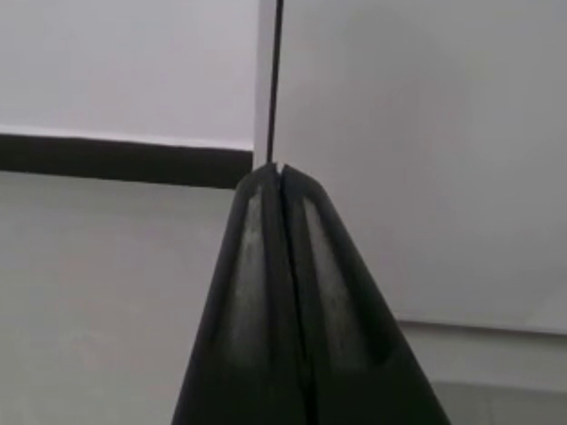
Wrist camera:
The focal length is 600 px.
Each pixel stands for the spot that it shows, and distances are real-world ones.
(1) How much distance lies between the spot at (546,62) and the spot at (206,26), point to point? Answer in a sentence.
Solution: As the crow flies, the spot at (546,62) to the spot at (206,26) is 35.3 cm.
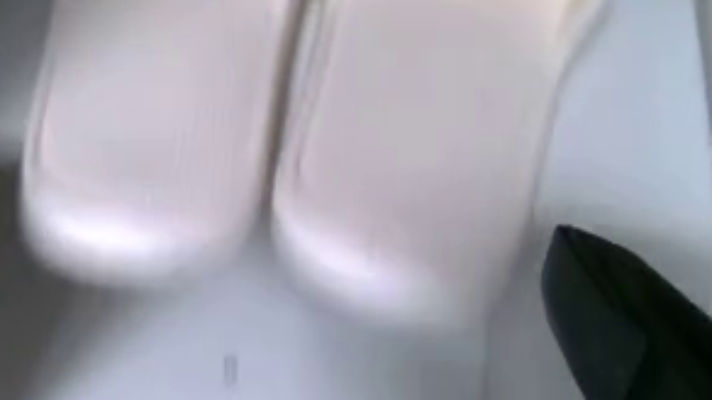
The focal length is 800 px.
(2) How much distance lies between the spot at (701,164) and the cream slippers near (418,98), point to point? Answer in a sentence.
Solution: As the crow flies, the spot at (701,164) to the cream slippers near (418,98) is 8.5 cm.
